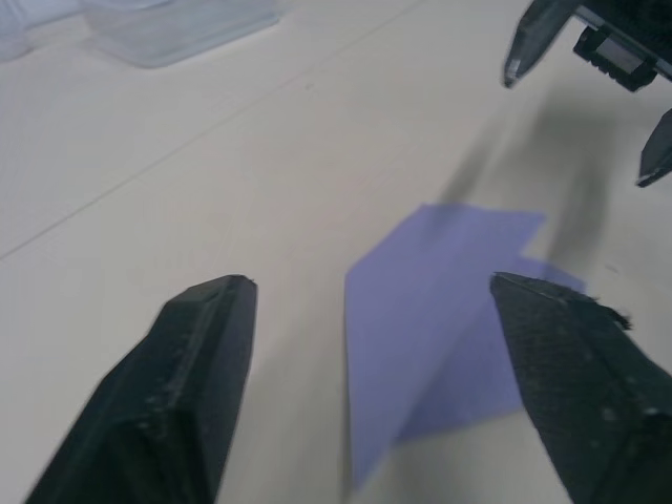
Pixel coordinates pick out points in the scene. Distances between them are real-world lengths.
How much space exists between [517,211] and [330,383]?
145 millimetres

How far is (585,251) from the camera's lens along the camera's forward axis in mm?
209

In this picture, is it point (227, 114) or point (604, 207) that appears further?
point (227, 114)

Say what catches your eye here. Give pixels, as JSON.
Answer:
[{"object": "paper", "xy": [442, 305]}]

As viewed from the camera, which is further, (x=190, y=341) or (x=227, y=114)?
(x=227, y=114)

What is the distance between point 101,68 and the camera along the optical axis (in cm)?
39.8

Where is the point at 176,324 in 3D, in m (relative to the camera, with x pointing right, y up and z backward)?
(-0.026, -0.012, -0.068)

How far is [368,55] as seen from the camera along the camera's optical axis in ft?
1.304

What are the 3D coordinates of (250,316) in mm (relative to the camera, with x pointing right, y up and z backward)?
(-20, -15, -95)

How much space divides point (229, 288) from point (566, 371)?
6.3cm

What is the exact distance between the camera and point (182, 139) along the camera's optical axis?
30.5 centimetres

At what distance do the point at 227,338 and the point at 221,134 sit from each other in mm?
265

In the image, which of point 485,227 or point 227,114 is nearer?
point 485,227

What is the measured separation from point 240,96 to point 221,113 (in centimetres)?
3.1

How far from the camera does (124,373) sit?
0.061 m

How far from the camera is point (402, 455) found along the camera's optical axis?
0.140 m

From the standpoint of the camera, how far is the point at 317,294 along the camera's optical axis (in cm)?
19.4

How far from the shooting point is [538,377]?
79 mm
